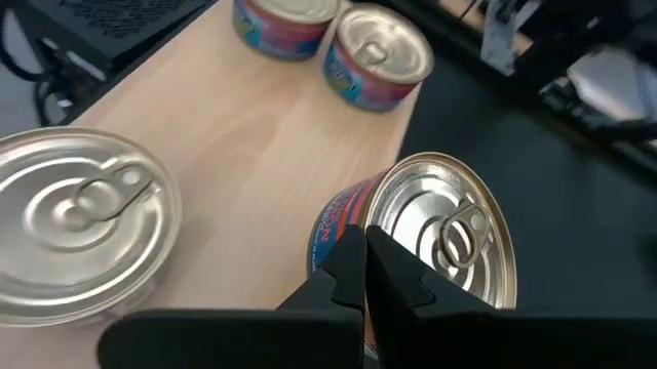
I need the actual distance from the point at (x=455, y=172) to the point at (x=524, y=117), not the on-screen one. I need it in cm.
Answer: roughly 40.3 cm
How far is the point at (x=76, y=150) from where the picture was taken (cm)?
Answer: The point at (x=76, y=150) sits about 14.8 cm away.
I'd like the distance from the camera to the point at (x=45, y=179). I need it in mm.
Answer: 138 mm from the camera.
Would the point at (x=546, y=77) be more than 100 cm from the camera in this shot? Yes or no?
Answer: no
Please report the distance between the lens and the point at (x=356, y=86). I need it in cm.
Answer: Depth: 26.8 cm.
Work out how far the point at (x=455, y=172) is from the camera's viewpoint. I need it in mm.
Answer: 138 mm.
